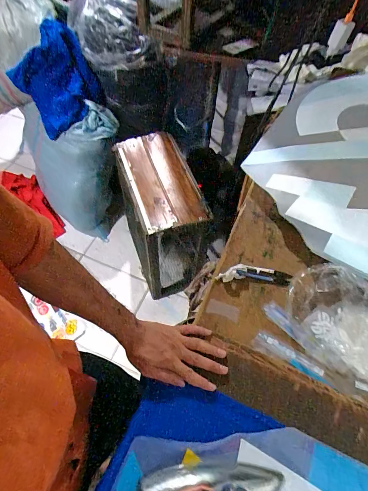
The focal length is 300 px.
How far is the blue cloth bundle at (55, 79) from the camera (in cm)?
131.3
